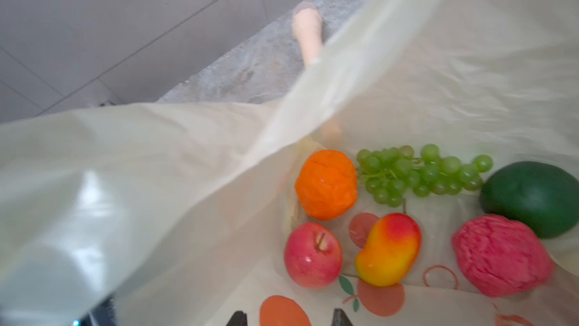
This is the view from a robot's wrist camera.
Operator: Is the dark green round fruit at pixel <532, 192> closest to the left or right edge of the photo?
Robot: right
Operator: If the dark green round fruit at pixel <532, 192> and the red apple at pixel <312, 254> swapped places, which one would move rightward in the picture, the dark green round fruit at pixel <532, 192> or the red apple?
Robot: the red apple
